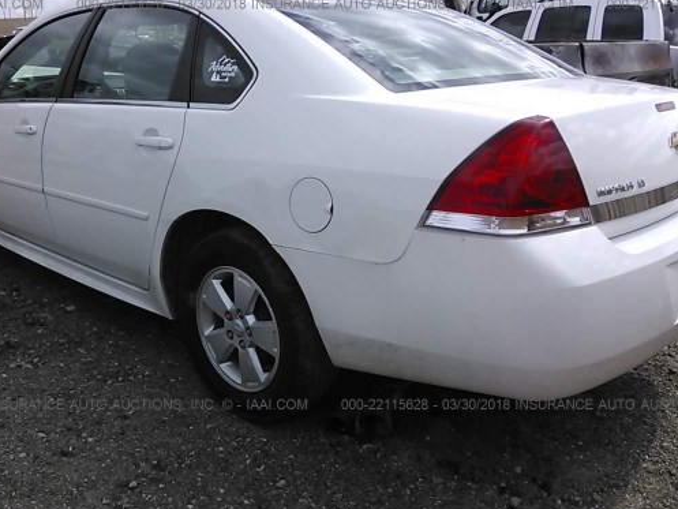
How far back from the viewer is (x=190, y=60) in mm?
2783

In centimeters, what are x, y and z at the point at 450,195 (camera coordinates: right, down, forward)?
(31, -16, 200)

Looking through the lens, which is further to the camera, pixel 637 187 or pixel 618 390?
pixel 618 390

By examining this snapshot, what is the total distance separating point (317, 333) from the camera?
2391 mm

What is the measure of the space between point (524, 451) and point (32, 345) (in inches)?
87.6

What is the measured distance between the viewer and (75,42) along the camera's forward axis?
11.0 feet

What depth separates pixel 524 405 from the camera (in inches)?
109

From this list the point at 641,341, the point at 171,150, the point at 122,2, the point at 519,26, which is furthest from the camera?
the point at 519,26

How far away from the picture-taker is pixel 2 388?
2987 millimetres

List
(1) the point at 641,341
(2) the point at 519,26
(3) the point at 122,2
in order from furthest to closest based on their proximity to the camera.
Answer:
(2) the point at 519,26, (3) the point at 122,2, (1) the point at 641,341

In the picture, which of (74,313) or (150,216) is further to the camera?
(74,313)

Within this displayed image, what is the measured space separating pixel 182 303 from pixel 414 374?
1.05 metres

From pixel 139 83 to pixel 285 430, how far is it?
1512 millimetres

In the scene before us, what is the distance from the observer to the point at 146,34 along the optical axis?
119 inches

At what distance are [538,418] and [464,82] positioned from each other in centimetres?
126

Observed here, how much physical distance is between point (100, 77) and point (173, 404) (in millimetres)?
1460

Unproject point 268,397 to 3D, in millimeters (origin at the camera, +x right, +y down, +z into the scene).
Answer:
(-251, 505, 2574)

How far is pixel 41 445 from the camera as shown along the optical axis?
2604mm

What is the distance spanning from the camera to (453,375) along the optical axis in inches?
84.0

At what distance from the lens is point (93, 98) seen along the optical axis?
10.3 feet

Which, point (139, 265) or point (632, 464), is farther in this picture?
point (139, 265)

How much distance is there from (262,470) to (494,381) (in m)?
0.88

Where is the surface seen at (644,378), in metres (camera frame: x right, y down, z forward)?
(1.25, 0.51, 3.00)
